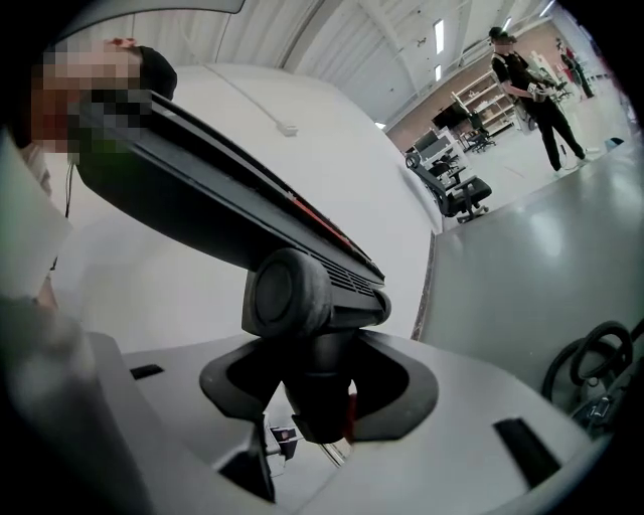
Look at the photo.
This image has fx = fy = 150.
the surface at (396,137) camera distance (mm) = 4707
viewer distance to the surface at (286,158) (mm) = 604
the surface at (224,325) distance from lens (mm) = 327
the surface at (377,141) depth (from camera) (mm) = 1418
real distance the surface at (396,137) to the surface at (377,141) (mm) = 5244
